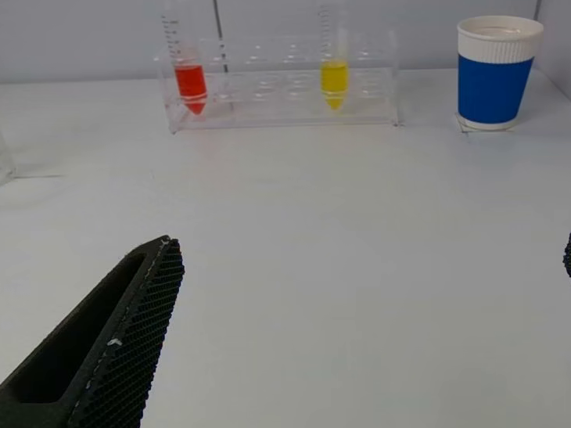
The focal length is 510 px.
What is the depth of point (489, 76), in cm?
46.6
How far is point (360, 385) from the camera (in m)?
0.267
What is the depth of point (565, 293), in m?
0.317
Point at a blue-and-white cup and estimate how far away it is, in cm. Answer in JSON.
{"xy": [499, 37], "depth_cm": 44.3}
